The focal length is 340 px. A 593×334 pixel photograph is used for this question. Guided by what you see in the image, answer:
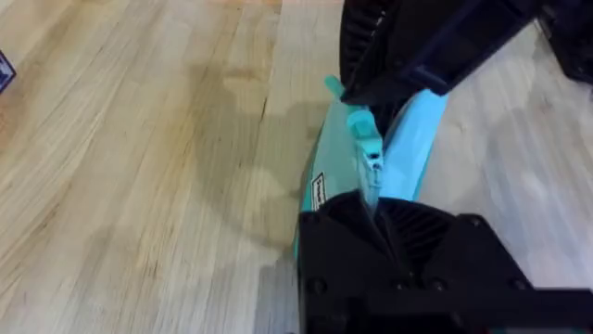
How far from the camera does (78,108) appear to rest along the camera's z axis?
302mm

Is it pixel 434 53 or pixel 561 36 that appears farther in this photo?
pixel 561 36

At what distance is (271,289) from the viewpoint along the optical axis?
24.9cm

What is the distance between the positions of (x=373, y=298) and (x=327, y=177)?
0.12 meters

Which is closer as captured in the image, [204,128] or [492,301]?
[492,301]

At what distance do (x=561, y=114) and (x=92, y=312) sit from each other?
1.641 feet

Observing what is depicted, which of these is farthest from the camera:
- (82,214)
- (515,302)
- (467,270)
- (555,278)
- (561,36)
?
(561,36)

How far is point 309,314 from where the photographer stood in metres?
0.12

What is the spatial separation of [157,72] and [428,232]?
0.30m

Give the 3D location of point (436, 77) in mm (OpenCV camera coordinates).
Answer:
(64, -42, 151)

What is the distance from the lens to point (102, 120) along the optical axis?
300mm

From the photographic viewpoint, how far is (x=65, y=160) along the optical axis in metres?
0.28

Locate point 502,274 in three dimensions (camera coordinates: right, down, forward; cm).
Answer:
(7.9, 3.9, 12.7)

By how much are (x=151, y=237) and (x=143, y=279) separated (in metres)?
0.03

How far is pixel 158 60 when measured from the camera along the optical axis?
0.34 metres

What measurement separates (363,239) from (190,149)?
198 mm

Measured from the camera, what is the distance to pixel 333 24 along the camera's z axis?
1.356ft

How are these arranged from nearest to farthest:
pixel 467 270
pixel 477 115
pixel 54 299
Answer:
pixel 467 270
pixel 54 299
pixel 477 115

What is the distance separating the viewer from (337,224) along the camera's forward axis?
15.4cm

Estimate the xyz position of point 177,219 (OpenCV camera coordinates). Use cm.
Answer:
(-9.1, 3.8, 26.4)

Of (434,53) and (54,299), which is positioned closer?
(434,53)

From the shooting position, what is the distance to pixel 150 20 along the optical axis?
0.37 meters

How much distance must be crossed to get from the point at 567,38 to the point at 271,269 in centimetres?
50.0
